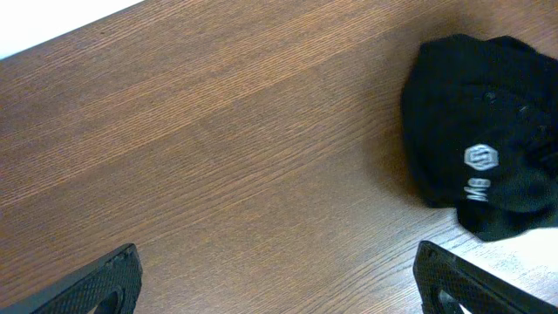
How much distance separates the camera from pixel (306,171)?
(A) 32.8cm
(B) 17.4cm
A

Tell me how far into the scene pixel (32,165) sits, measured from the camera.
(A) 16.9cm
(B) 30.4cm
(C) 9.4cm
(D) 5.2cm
B

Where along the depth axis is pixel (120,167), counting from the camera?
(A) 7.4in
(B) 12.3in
B

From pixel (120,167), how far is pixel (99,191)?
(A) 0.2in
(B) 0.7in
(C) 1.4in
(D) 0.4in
C

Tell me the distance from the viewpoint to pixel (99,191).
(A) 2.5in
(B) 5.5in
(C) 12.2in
C

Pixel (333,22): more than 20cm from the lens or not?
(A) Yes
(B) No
A

